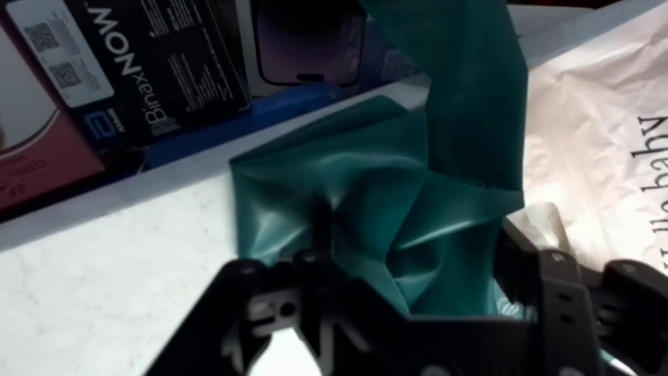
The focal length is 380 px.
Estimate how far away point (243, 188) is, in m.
0.148
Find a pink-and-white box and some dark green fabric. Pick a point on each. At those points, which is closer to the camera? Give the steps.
Pink-and-white box: at (47, 155), depth ≈ 26.8 cm
Dark green fabric: at (414, 173), depth ≈ 14.0 cm
Depths: 14.0 < 26.8
Answer: dark green fabric
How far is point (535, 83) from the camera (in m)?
0.147
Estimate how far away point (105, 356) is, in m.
0.189
